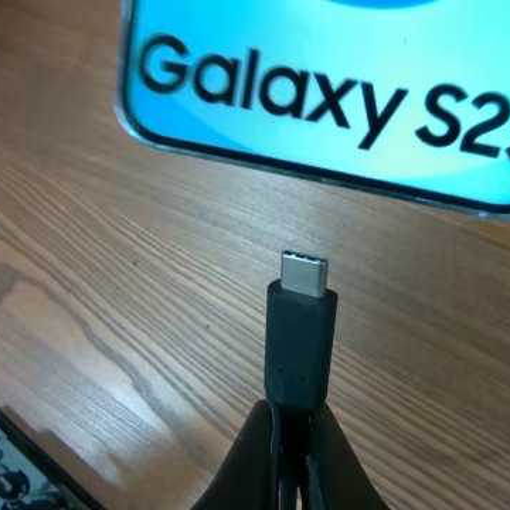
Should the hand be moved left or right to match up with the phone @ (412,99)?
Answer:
right
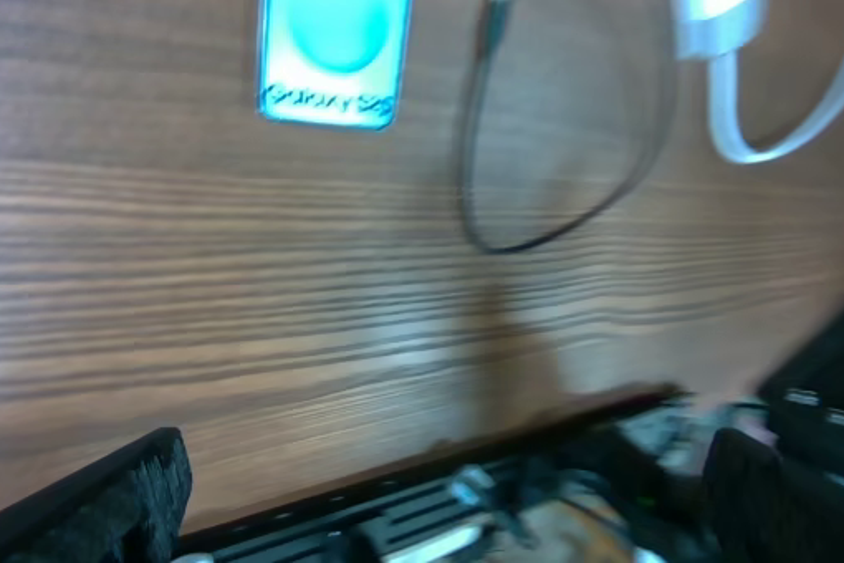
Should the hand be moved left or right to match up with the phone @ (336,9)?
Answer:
left
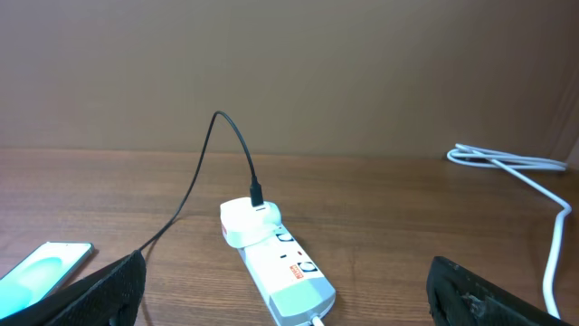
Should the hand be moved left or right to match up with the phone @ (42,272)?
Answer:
left
